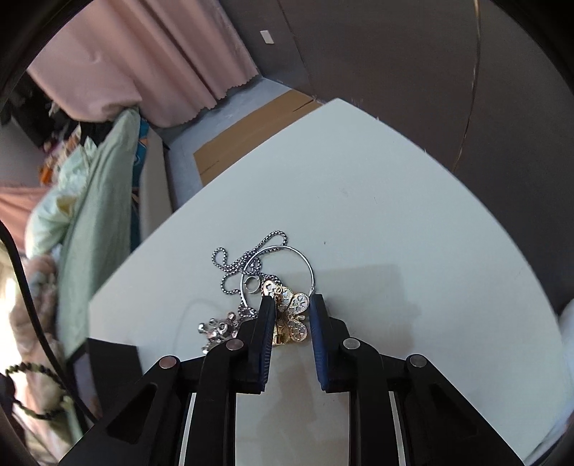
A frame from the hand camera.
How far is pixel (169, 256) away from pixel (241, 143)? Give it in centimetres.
91.1
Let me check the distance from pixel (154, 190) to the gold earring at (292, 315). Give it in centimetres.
82.3
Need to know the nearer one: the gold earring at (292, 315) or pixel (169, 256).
gold earring at (292, 315)
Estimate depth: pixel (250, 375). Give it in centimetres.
6.7
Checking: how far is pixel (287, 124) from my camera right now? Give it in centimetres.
89.0
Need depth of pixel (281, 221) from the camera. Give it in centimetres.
15.6
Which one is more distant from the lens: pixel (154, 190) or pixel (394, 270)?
pixel (154, 190)
